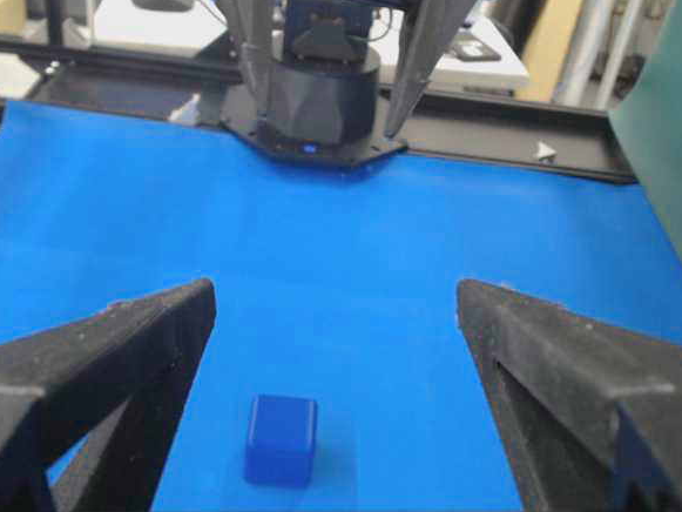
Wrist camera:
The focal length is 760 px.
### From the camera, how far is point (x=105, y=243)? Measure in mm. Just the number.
618

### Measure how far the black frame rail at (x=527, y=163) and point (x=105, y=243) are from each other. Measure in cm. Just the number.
45.2

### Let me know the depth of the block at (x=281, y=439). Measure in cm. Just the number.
44.0

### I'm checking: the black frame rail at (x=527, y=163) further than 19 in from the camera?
yep

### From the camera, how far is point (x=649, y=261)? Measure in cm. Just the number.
71.6

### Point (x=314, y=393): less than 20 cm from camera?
nope

